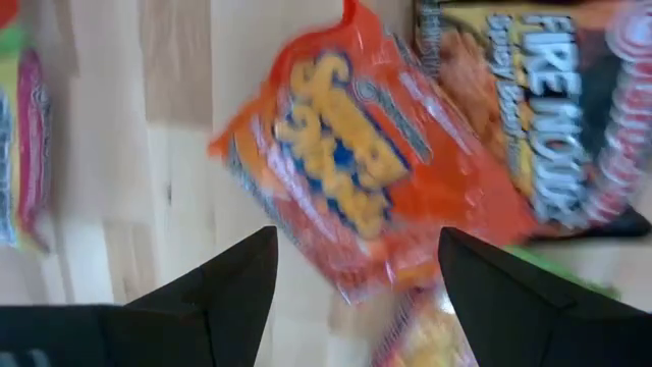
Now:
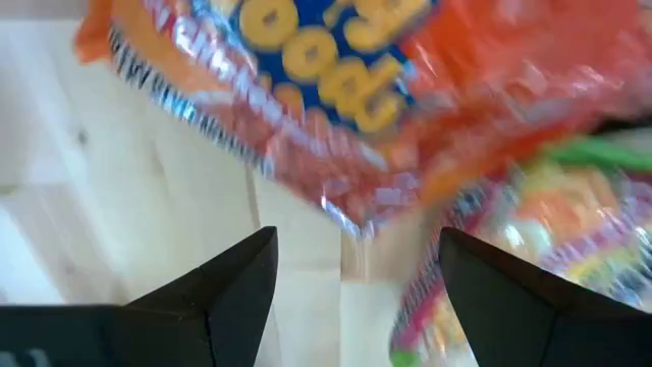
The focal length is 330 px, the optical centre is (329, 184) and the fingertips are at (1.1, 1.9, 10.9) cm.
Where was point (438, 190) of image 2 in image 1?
[401, 279]
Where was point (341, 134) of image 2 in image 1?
[347, 233]
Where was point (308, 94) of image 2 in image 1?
[331, 205]
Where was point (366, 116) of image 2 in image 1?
[363, 225]
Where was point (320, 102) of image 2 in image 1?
[338, 211]
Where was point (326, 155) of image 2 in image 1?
[336, 243]
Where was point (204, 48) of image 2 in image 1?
[282, 170]
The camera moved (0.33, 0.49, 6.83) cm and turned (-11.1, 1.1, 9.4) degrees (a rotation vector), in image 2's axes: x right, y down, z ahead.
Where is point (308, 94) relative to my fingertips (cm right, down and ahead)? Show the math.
In image 1: (331, 205)
Lens distortion: small
With the camera's turn undone = (331, 205) rotated by (11.1, -1.1, -9.4) degrees = (323, 141)
Parallax in y = 141 - 94 = 47 px
Pixels from centre = 141 - 184 = -43 px
Depth = (focal length * move down - pixels from centre * move ahead) / parallax = (330 * 0.49 - (-43) * 6.83) / 47 = (161.7 - (-293.69)) / 47 = 455.39 / 47 = 9.7 cm
Right of the camera = (x - centre x) * depth / focal length = (308 - 329) * 9.7 / 330 = -0.6 cm
Down from the camera = (y - centre y) * depth / focal length = (94 - 184) * 9.7 / 330 = -2.6 cm
Offset = (right, down, depth) - fingertips = (-0.6, -2.6, 9.7) - (1.1, 1.9, 10.9) = (-1.7, -4.5, -1.2) cm
Between the fingers? no
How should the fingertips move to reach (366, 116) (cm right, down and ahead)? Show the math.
In image 1: (363, 225)
Lens distortion: small
With the camera's turn undone = (363, 225) rotated by (11.1, -1.1, -9.4) degrees = (357, 156)
Parallax in y = 156 - 116 = 40 px
Pixels from centre = 156 - 184 = -28 px
Depth = (focal length * move down - pixels from centre * move ahead) / parallax = (330 * 0.49 - (-28) * 6.83) / 40 = (161.7 - (-191.24)) / 40 = 352.94 / 40 = 8.8 cm
Right of the camera = (x - centre x) * depth / focal length = (366 - 329) * 8.8 / 330 = 1.0 cm
Down from the camera = (y - centre y) * depth / focal length = (116 - 184) * 8.8 / 330 = -1.8 cm
Offset = (right, down, depth) - fingertips = (1.0, -1.8, 8.8) - (1.1, 1.9, 10.9) = (-0.1, -3.7, -2.1) cm
Between the fingers? no
